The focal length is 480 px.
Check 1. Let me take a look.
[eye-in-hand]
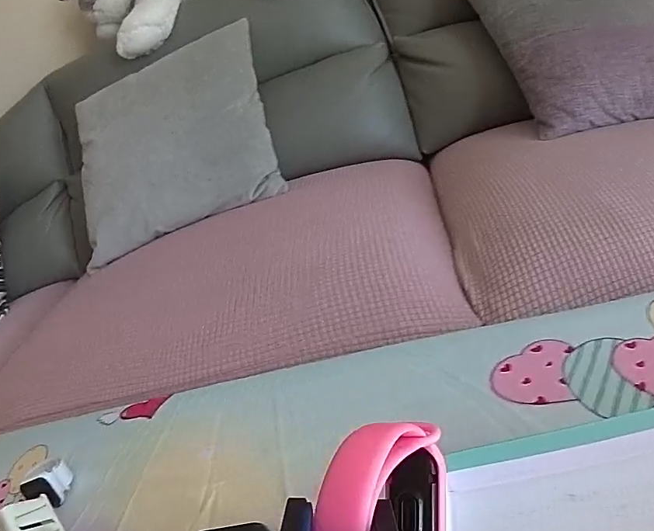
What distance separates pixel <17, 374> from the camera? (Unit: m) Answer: 0.609 metres
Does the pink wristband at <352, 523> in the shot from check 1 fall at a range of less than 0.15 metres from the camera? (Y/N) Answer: Y
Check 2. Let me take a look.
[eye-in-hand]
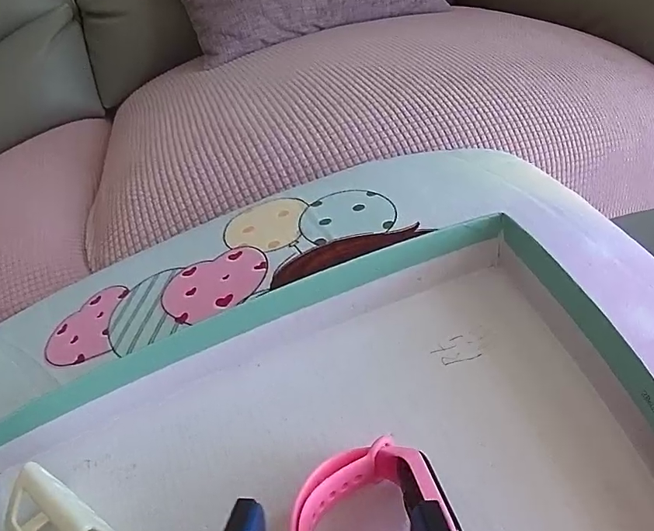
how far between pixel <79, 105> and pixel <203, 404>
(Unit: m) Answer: 0.773 metres
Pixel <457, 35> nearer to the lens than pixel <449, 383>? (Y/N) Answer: N
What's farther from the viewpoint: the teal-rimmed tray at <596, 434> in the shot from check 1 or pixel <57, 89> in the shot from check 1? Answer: pixel <57, 89> in the shot from check 1
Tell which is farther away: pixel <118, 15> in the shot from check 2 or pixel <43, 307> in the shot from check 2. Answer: pixel <118, 15> in the shot from check 2
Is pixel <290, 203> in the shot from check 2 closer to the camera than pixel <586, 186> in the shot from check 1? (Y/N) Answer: Y
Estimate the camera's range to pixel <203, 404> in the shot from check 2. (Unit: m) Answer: 0.195 metres
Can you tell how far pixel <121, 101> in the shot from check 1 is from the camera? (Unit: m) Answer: 0.857 metres
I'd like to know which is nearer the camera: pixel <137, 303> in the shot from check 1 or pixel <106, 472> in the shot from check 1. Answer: pixel <106, 472> in the shot from check 1
